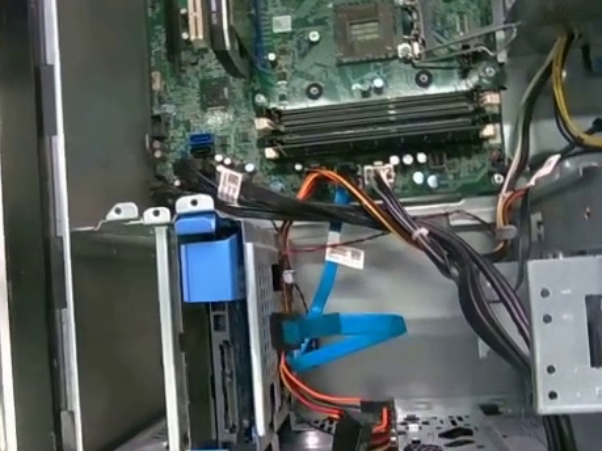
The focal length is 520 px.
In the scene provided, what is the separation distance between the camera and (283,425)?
314 mm

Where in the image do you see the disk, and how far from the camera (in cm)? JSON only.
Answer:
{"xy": [228, 371], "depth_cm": 22.8}

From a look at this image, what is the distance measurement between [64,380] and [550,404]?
0.669 feet

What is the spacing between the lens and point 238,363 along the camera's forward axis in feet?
0.766

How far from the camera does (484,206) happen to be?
36.0 centimetres

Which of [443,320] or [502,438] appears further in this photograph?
[443,320]

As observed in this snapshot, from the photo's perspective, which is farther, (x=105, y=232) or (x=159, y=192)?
(x=159, y=192)

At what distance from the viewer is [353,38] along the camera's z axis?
374 millimetres

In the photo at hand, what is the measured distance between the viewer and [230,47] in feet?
1.057

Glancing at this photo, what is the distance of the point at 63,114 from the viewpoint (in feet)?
0.768

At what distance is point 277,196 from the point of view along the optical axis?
30.4 cm

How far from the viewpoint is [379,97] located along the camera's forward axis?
0.369 m

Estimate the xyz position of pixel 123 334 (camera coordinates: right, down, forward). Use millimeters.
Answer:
(-109, 67, 315)

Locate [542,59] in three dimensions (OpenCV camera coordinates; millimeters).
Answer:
(166, -114, 365)

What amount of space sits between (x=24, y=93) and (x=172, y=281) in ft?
0.341

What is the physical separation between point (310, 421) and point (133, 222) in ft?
0.559

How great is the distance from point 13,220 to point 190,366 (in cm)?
10.0

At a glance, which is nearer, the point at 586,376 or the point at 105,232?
the point at 586,376
